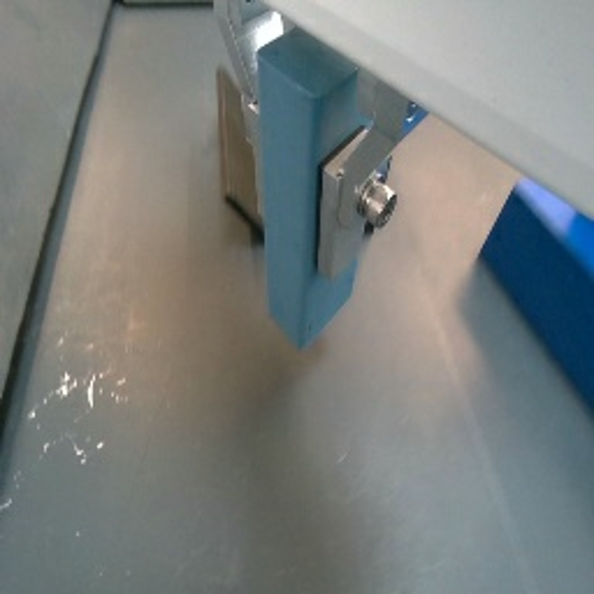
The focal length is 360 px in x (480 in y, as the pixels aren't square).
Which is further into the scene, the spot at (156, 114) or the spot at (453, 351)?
spot at (156, 114)
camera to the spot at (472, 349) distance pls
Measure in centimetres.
22.3
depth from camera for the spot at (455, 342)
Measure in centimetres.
22.5
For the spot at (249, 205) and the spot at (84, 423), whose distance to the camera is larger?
spot at (249, 205)
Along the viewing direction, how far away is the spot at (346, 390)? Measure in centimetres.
20.6
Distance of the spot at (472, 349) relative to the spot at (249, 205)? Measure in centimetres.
15.7
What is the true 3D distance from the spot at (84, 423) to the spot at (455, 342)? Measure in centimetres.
21.7
